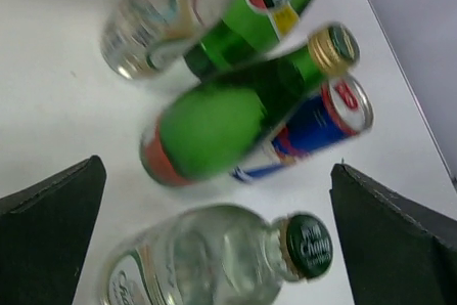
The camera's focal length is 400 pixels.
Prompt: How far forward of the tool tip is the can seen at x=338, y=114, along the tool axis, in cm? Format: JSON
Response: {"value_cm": 10.8}

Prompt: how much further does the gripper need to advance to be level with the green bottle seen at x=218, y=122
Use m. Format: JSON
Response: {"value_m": 0.082}

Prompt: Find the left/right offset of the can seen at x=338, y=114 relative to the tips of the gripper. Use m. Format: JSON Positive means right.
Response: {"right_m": 0.082}

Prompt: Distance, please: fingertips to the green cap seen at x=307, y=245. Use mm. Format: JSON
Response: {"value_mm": 50}

